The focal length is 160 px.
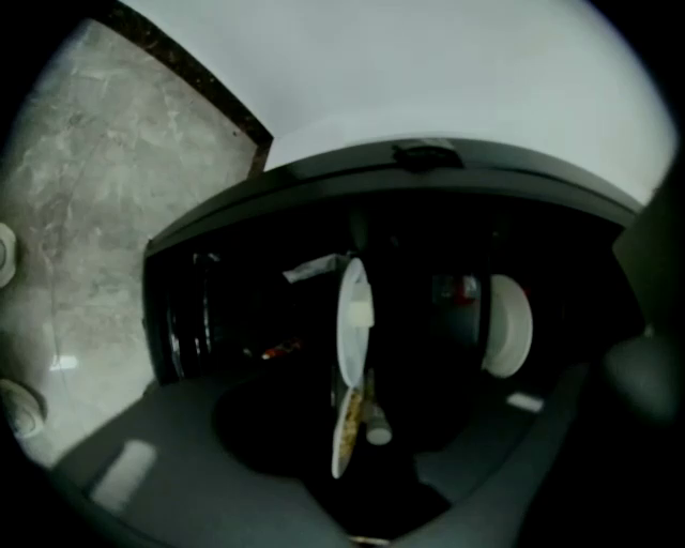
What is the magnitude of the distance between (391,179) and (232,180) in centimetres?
63.7

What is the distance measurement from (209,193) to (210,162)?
109 millimetres

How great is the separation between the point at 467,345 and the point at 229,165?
2.819 ft

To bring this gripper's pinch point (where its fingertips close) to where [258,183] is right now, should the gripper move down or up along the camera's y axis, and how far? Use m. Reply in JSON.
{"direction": "up", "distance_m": 0.114}

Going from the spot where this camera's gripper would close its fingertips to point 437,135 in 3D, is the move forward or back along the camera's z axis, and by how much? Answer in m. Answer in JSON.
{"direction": "forward", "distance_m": 0.252}

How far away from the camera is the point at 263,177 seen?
91 mm

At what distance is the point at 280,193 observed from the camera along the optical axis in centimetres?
8.5

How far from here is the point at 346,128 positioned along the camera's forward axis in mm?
437

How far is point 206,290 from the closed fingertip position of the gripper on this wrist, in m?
0.42

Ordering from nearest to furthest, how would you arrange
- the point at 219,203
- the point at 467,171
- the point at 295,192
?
the point at 467,171
the point at 295,192
the point at 219,203

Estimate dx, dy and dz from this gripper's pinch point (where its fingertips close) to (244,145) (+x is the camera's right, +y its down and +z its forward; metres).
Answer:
(-0.392, -0.562, 0.362)

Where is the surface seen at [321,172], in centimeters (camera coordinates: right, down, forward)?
(-1.1, -5.4, 7.6)

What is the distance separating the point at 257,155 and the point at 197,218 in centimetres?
63.1

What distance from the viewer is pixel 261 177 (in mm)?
92

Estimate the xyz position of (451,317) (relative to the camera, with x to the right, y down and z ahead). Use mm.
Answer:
(220, 87, 287)

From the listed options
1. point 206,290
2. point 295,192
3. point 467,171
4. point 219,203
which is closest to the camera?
point 467,171

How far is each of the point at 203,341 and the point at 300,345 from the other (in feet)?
0.91

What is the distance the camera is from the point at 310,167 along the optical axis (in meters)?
0.08

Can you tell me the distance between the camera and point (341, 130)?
440 millimetres

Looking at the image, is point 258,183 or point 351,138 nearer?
point 258,183

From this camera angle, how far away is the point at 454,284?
11.00 inches

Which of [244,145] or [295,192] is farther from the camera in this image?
[244,145]

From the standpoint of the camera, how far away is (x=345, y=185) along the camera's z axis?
0.07 metres

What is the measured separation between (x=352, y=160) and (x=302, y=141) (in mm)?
604

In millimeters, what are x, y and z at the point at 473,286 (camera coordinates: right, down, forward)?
(248, 22, 257)

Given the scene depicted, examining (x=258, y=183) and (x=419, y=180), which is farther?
(x=258, y=183)

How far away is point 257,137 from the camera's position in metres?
0.51
